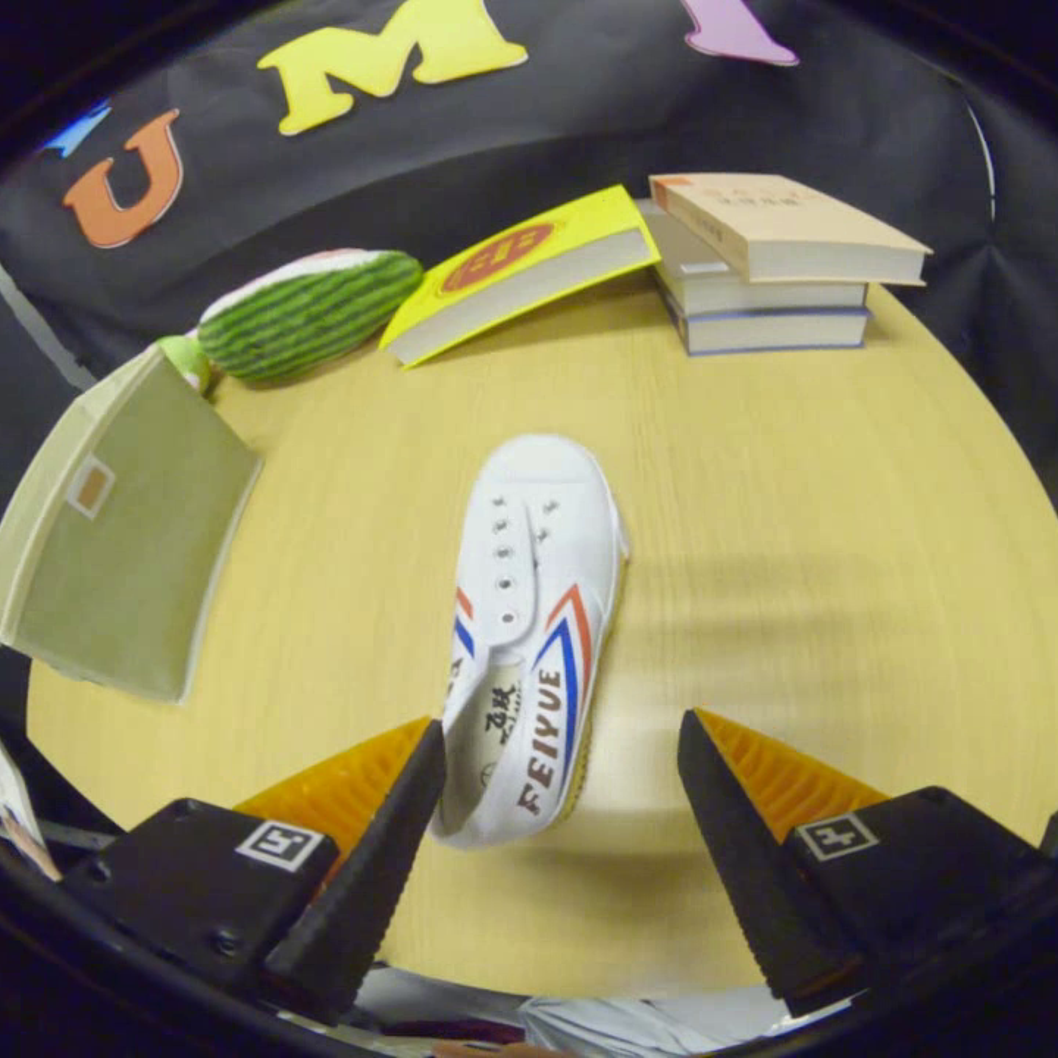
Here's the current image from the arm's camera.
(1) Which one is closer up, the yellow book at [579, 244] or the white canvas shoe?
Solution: white canvas shoe
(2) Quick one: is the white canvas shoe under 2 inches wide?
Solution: no
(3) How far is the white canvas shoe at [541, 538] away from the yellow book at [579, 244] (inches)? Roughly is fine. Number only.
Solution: 10
